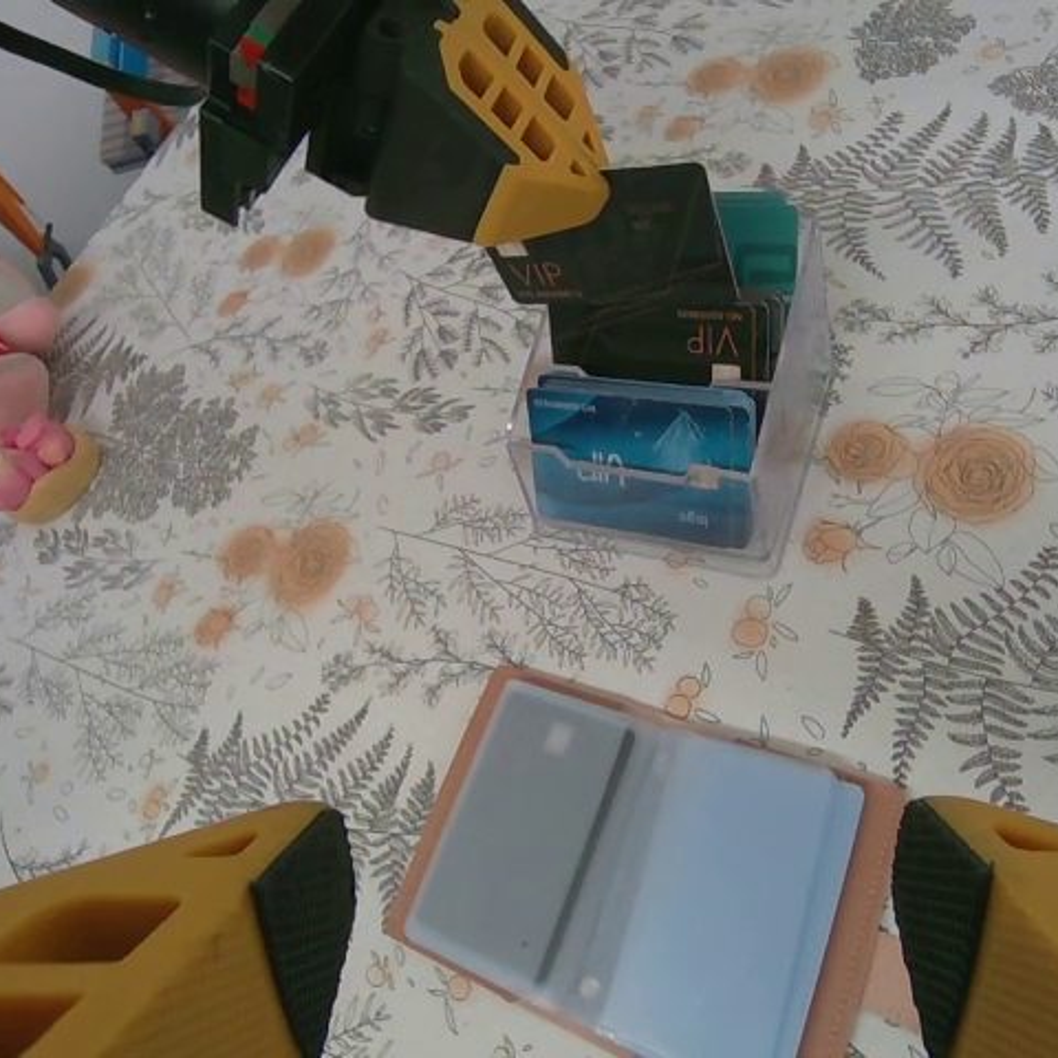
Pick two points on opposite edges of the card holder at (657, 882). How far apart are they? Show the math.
Real size ≈ 15.9 cm
Opposite edges: (433, 816), (871, 956)
Apparent size = sqrt((871 - 433)^2 + (956 - 816)^2) = 460 px
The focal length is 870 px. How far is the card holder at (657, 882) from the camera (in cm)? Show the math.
Distance from the camera = focal length * real size / apparent size = 870 * 15.9 / 460 = 30.1 cm
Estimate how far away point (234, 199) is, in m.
0.23
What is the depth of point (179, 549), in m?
0.45
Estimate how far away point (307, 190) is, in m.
0.56
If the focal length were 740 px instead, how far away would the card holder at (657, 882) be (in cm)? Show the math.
Distance from the camera = focal length * real size / apparent size = 740 * 15.9 / 460 = 25.6 cm
